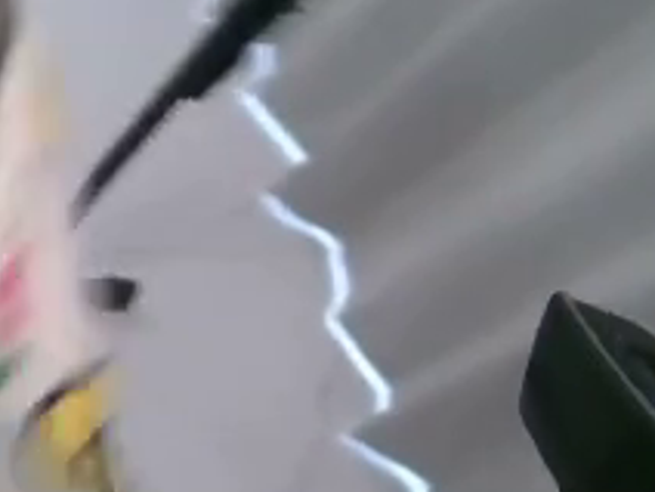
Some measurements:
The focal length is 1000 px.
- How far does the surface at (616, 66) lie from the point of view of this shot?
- 133 cm
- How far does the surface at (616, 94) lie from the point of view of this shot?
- 133 cm
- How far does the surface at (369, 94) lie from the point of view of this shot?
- 159 cm
